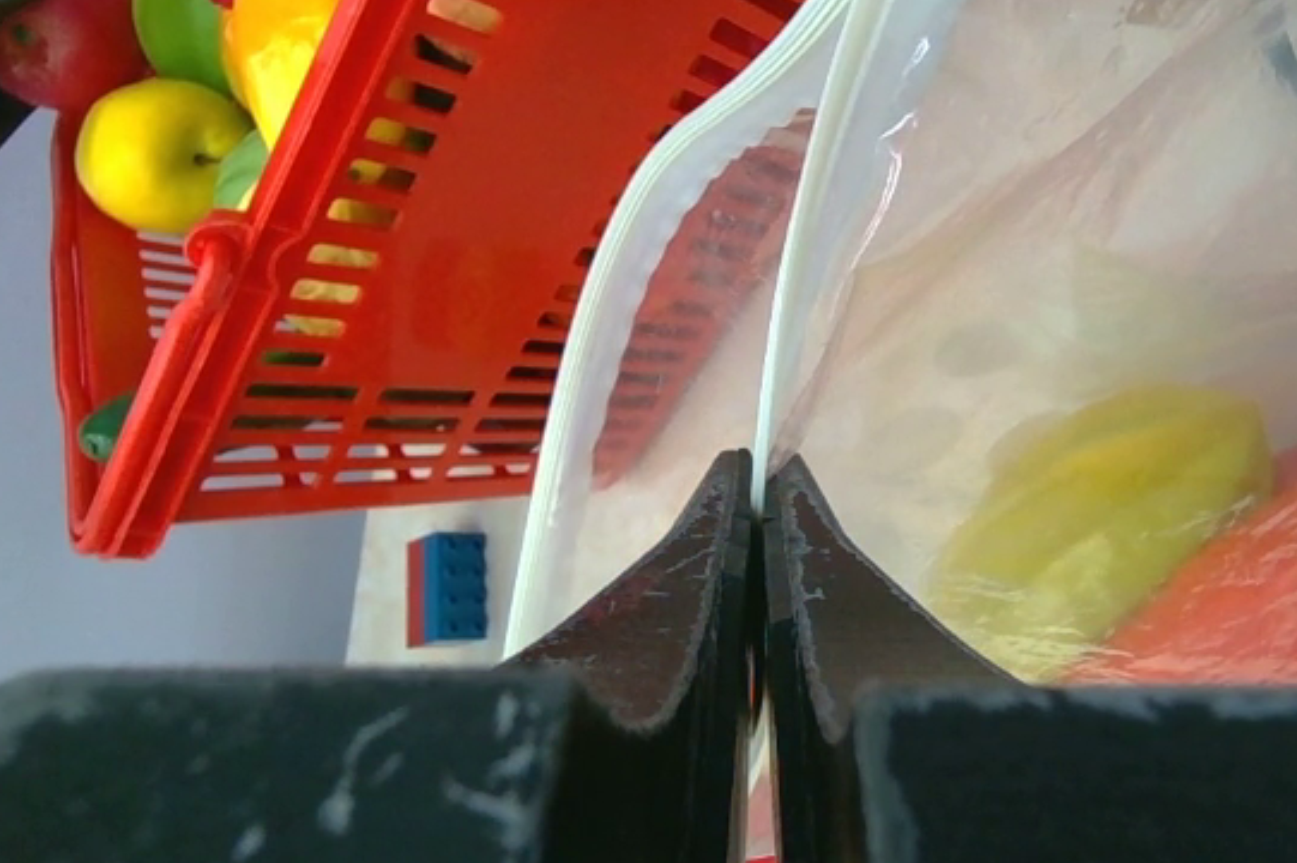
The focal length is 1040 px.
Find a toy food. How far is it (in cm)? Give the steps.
Location: (1123, 485)
Opposite edges: (1028, 434), (1160, 583)
Apparent span = sqrt((1160 - 1028)^2 + (583 - 434)^2) = 199 px
Actual span: about 4.8 cm
Distance = focal length * actual span / apparent span = 1040 * 4.8 / 199 = 25.1 cm
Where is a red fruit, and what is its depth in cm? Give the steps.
Location: (58, 56)
Opposite edges: (12, 92), (130, 5)
Apparent span = sqrt((130 - 12)^2 + (92 - 5)^2) = 147 px
Actual span: about 6.6 cm
Distance = focal length * actual span / apparent span = 1040 * 6.6 / 147 = 46.7 cm
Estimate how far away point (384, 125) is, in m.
0.332
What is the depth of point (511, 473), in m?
0.482
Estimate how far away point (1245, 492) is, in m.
0.246
